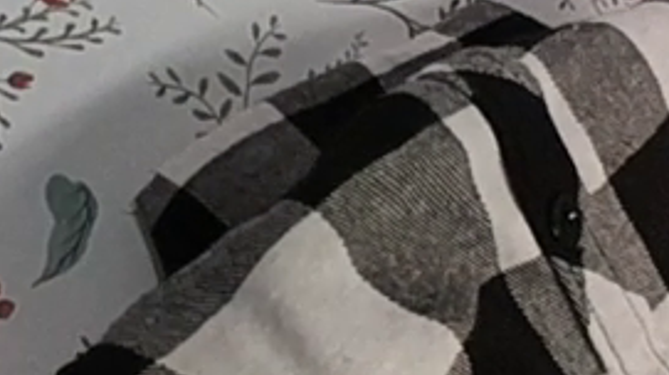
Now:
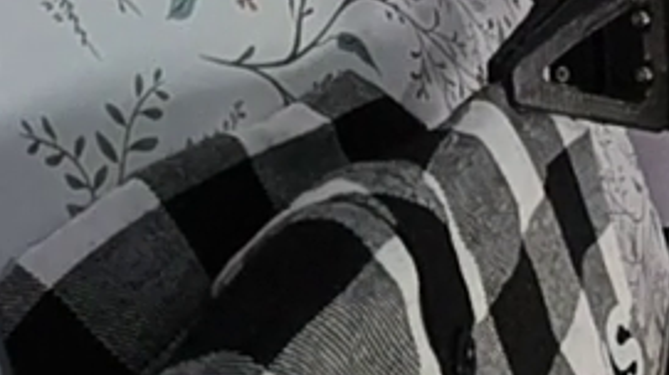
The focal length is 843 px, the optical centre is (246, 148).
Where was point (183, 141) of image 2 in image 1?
[306, 72]
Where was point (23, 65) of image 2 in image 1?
[145, 29]
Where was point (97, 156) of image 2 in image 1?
[221, 92]
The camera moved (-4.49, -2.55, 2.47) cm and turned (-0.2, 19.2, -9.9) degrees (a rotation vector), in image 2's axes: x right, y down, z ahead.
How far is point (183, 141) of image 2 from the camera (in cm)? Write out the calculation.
Match in image 1: (306, 72)
Lens distortion: small
With the camera's turn undone = (306, 72) rotated by (0.2, -19.2, 9.9) degrees = (33, 53)
Disparity in x = 33 - 183 = -150 px
Pixels from centre = 33 - 246 = -213 px
Depth = (focal length × move right - pixels from centre × move ahead) / disparity = (843 × (-4.49) - (-213) × 2.47) / (-150) = (-3785.07 - (-526.11)) / (-150) = -3258.96 / (-150) = 21.7 cm
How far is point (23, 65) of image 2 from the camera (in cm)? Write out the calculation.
Match in image 1: (145, 29)
Lens distortion: small
With the camera's turn undone = (145, 29) rotated by (0.2, -19.2, 9.9) degrees = (-138, -29)
Disparity in x = -138 - 23 = -161 px
Pixels from centre = -138 - 246 = -384 px
Depth = (focal length × move right - pixels from centre × move ahead) / disparity = (843 × (-4.49) - (-384) × 2.47) / (-161) = (-3785.07 - (-948.48)) / (-161) = -2836.59 / (-161) = 17.6 cm
